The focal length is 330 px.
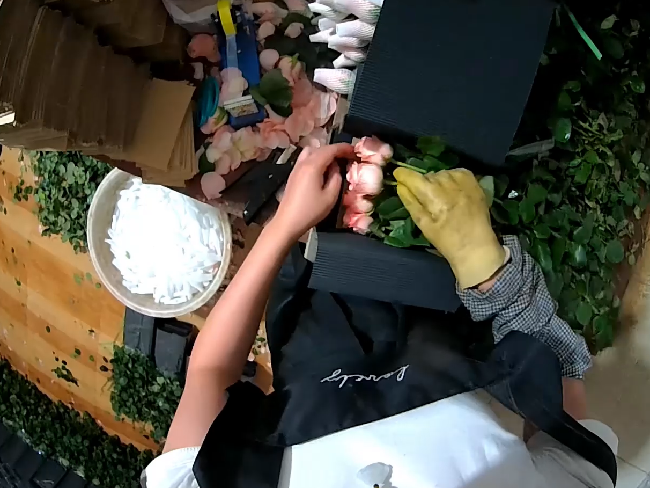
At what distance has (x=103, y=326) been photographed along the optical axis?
4.885 ft

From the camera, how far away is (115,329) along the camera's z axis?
1489 millimetres

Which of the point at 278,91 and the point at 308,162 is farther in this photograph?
the point at 278,91

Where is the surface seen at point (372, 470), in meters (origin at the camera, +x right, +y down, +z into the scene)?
(0.035, 0.166, 0.198)

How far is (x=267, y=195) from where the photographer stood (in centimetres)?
54.1

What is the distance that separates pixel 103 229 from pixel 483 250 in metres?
1.289

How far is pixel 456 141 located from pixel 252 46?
14.37 inches

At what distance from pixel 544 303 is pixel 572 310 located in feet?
0.940

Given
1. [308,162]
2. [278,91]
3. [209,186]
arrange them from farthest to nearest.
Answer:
[209,186] → [278,91] → [308,162]

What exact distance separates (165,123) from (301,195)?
10.22 inches

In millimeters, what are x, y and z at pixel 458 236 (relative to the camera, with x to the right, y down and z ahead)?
(147, -8, 343)

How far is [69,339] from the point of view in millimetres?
1482

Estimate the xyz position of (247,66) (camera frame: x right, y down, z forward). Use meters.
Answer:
(-0.127, -0.291, 0.475)

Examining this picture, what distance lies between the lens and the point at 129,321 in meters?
1.342

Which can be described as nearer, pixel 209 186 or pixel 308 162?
pixel 308 162

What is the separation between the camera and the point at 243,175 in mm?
540

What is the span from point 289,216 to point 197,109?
0.287 m

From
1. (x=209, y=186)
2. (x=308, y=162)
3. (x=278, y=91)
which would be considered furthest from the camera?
(x=209, y=186)

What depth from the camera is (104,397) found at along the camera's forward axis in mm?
1508

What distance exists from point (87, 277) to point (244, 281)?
63.53 inches

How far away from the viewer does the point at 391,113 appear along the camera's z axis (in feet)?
1.142

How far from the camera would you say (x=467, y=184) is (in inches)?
13.41
